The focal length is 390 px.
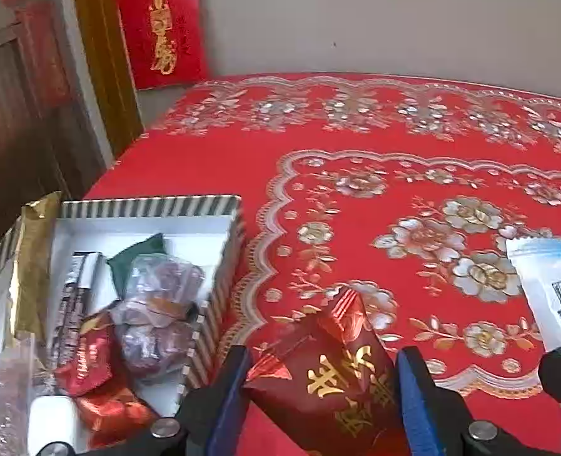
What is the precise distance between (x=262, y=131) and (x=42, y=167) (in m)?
0.39

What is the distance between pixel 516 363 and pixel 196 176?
0.34 metres

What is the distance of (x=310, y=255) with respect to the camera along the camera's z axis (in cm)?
28.9

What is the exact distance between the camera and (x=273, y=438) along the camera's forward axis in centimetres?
18.3

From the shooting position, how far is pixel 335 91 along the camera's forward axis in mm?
564

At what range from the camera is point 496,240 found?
286 mm

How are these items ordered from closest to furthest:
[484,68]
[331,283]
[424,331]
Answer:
[424,331] → [331,283] → [484,68]

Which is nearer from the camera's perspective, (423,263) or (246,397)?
(246,397)

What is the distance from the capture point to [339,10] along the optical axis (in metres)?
0.58

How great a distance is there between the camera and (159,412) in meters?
0.20

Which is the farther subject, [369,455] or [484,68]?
[484,68]

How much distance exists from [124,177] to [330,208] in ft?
0.79

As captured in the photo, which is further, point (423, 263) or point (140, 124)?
point (140, 124)

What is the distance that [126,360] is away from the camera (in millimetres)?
203

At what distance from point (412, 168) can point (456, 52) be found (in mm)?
368

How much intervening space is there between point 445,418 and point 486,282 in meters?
0.21

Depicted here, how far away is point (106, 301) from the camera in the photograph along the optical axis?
0.27 meters

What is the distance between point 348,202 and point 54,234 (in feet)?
0.93

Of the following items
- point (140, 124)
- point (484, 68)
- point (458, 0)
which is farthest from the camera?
point (140, 124)

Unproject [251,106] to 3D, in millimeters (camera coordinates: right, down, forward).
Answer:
(-45, -178, 541)

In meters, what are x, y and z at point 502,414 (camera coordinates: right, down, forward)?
(0.125, 0.105, 0.174)

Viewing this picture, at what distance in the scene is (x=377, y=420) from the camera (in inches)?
3.92

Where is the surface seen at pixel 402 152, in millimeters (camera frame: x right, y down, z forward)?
(132, -85, 403)
